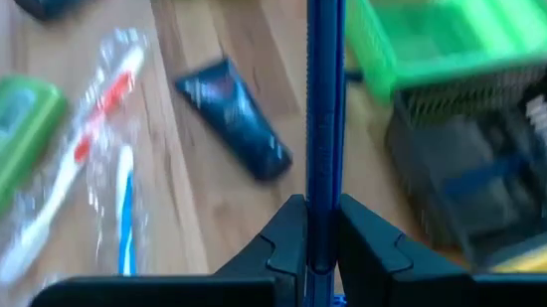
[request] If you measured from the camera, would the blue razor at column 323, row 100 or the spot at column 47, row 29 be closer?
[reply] The blue razor at column 323, row 100
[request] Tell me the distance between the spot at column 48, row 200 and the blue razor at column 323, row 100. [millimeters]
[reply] About 178 millimeters
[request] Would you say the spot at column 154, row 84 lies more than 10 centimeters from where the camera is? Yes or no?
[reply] Yes
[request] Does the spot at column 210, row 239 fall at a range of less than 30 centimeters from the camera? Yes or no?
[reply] Yes
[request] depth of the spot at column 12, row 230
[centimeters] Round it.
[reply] About 18 centimeters
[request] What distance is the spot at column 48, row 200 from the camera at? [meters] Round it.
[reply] About 0.19 meters
